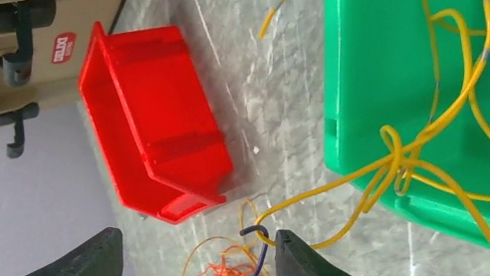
Q1. If the robot picked up the red bin near (160, 138), would it need to carry it left or right to reach the small green plastic bin near (380, 80)?
A1. Right.

Q2. Benchmarked against the small green plastic bin near (380, 80), is the red bin near (160, 138) farther or closer from the viewer's standpoint?
A2. Farther.

